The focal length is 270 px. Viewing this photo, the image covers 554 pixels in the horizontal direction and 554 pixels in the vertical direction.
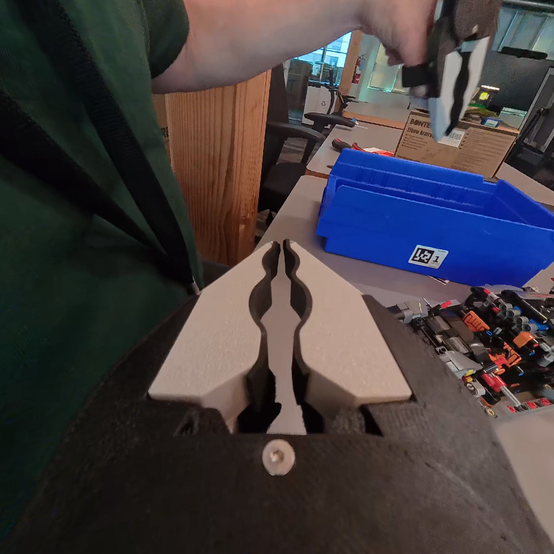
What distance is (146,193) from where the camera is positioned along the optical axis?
6.99 inches

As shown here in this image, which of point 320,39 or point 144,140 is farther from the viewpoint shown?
point 320,39

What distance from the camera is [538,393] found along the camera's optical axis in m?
0.243

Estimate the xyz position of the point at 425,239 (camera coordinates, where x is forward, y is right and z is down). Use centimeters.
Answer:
(34.0, 19.0, -4.8)

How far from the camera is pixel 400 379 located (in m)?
0.068

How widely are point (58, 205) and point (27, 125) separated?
1.41 inches

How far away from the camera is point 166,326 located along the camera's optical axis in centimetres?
8.3

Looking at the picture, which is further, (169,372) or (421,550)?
(169,372)

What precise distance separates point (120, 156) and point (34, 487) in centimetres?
16.7

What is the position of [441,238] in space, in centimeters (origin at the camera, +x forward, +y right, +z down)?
(33.3, 20.7, -4.9)

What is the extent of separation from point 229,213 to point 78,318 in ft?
1.836

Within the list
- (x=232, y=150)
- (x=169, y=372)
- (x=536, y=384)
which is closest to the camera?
(x=169, y=372)

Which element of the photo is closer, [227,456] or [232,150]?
[227,456]

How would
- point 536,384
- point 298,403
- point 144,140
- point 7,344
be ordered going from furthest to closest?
point 536,384 → point 298,403 → point 144,140 → point 7,344

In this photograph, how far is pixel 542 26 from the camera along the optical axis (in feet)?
15.289

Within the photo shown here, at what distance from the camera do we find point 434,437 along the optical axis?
57 millimetres

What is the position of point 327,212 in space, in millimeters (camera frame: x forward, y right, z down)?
(347, 67, -84)

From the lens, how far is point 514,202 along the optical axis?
41.2 cm

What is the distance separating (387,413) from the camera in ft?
0.200

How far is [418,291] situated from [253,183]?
0.511 m

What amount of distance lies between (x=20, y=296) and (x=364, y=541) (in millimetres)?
143

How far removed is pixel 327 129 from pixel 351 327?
2280mm

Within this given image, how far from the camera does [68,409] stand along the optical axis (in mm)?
135
